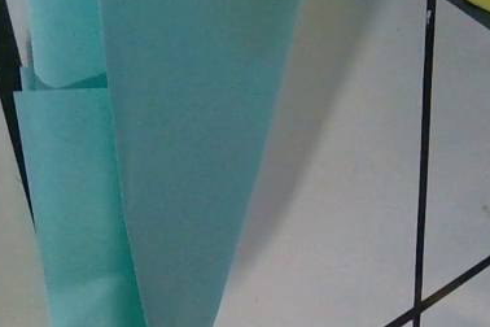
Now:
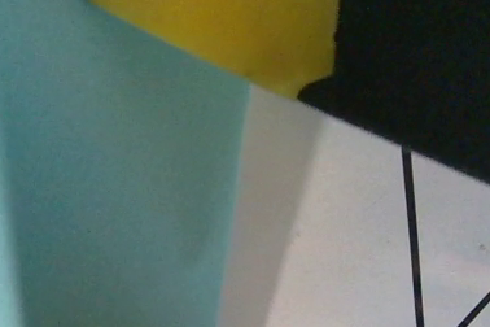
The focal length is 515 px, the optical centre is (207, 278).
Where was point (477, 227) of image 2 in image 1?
[484, 185]
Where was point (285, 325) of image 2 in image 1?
[294, 211]
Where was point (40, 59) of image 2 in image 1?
out of view
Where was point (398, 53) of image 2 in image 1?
out of view
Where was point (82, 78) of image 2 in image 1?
out of view
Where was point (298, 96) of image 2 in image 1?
moved
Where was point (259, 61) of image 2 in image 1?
out of view
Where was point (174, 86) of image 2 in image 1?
out of view
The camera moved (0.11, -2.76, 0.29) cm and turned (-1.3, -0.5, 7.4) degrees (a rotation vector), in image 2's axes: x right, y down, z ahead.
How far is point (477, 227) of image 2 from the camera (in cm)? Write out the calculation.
In image 1: (484, 185)
Lens distortion: small
Without the rotation = (484, 185) rotated by (1.3, 0.5, -7.4) degrees = (476, 137)
Disparity in y = 137 - 227 = -90 px
Pixels from centre = 137 - 278 = -141 px
Depth = (focal length * move down - pixels from centre * move ahead) / disparity = (515 * (-2.76) - (-141) * 0.29) / (-90) = (-1421.4 - (-40.89)) / (-90) = -1380.51 / (-90) = 15.3 cm
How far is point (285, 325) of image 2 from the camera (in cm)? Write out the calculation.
In image 1: (294, 211)
Lens distortion: small
Without the rotation = (294, 211) rotated by (1.3, 0.5, -7.4) degrees = (289, 188)
Disparity in y = 188 - 325 = -137 px
Pixels from centre = 188 - 278 = -90 px
Depth = (focal length * move down - pixels from centre * move ahead) / disparity = (515 * (-2.76) - (-90) * 0.29) / (-137) = (-1421.4 - (-26.1)) / (-137) = -1395.3 / (-137) = 10.2 cm
